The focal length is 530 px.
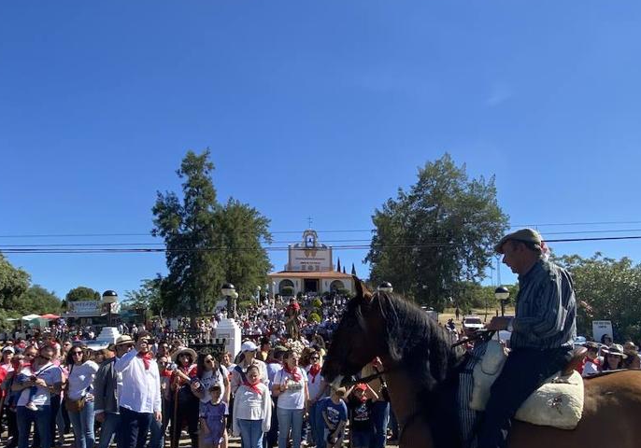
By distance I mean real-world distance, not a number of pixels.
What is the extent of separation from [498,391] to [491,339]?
43 centimetres

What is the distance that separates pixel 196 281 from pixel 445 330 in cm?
3901

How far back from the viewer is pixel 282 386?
28.0 feet

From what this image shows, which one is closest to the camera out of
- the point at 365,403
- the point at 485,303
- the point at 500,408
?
the point at 500,408

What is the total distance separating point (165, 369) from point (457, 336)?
7507 millimetres

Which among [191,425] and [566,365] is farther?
[191,425]

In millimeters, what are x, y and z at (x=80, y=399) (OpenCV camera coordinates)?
(-3862, 2892, 8588)

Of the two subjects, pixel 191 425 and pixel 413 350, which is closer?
pixel 413 350

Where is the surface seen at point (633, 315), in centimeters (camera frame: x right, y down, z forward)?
(1821, 535, 2923)

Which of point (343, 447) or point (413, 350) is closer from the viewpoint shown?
point (413, 350)

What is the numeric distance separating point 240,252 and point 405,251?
44.3 feet

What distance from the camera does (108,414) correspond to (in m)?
7.34

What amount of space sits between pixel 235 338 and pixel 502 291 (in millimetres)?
13300

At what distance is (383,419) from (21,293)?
41896mm

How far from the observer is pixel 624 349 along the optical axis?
34.7ft

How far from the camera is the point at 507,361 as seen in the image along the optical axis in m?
3.22

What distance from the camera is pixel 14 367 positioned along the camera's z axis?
1079 centimetres

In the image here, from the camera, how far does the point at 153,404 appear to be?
749 centimetres

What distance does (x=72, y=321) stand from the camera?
61948 millimetres

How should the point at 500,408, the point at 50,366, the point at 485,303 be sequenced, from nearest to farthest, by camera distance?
the point at 500,408, the point at 50,366, the point at 485,303

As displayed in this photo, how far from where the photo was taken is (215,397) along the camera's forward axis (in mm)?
8303

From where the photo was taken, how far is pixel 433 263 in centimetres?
4132

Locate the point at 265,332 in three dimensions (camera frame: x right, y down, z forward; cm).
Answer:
(-289, 600, 2837)
